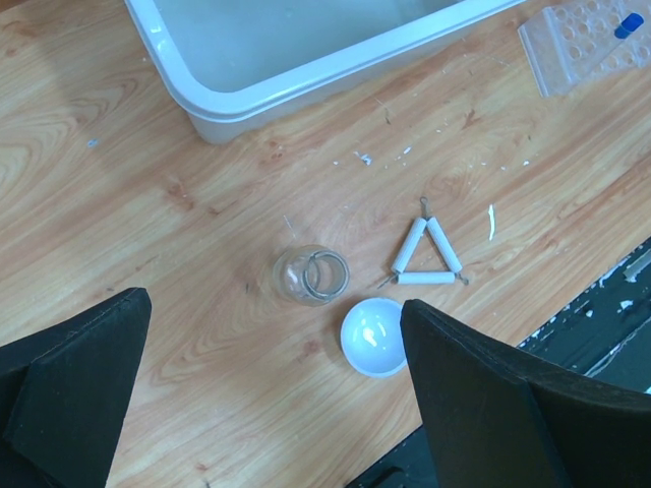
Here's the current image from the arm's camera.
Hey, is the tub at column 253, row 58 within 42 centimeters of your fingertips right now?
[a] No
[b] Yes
[b] Yes
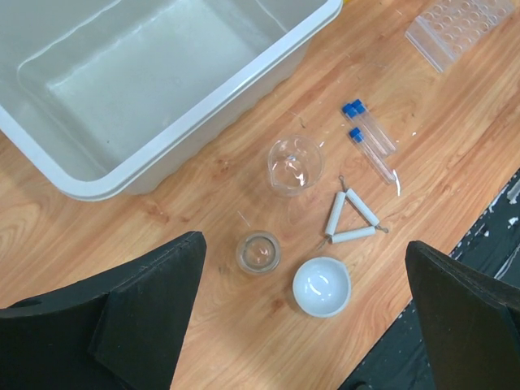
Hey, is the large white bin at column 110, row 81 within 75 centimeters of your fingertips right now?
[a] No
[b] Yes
[b] Yes
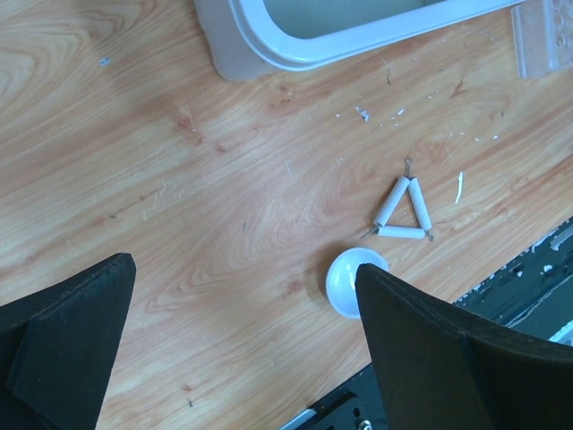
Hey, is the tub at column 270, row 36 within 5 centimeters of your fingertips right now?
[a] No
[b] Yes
[a] No
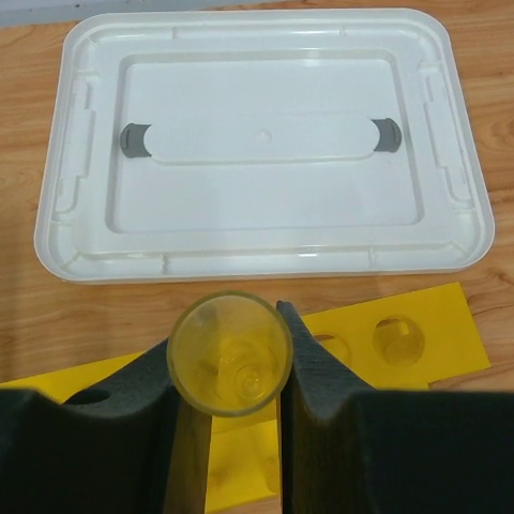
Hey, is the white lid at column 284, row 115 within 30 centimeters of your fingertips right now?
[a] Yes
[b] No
[a] Yes
